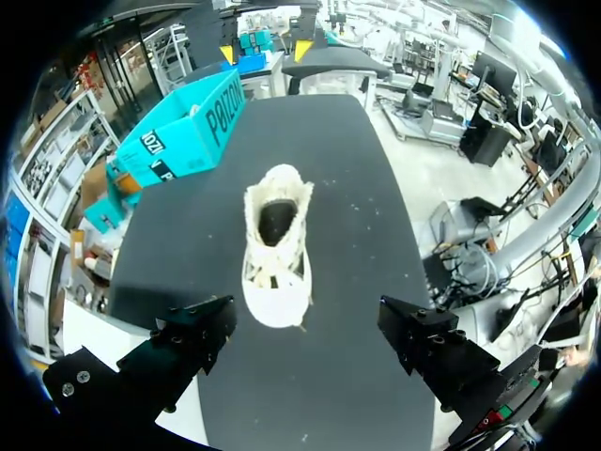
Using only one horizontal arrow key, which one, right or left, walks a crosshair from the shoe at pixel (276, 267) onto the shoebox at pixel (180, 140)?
left
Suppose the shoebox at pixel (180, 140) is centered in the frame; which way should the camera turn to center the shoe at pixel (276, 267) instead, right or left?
right
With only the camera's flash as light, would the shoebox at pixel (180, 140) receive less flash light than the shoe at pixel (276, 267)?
yes
